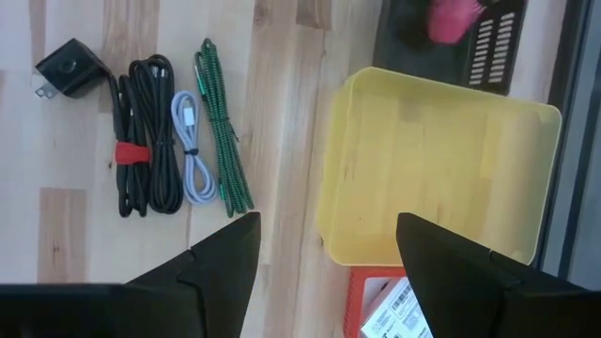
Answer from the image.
Is the yellow plastic tray at (441, 150) sitting left or right of the black adapter in the photo? right
Does shifting the gripper rightward move it away from the black basket at (408, 54)? Answer yes or no. no
To end up at the yellow plastic tray at (441, 150), does the black adapter have to move farther from the camera or closer to it? farther
is the yellow plastic tray at (441, 150) down or up from the black basket at (408, 54) in the photo? one word answer down
Toward the yellow plastic tray at (441, 150), does the black adapter need to move up or down in the image? down
